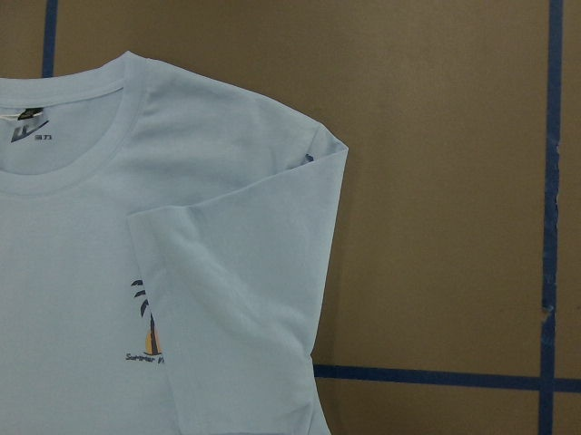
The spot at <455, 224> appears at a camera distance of 31.4 centimeters.
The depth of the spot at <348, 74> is 32.5 centimeters.
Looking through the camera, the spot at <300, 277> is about 31.8 centimeters away.
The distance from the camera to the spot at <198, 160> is 33.0 centimeters.
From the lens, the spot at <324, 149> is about 32.1 centimeters away.
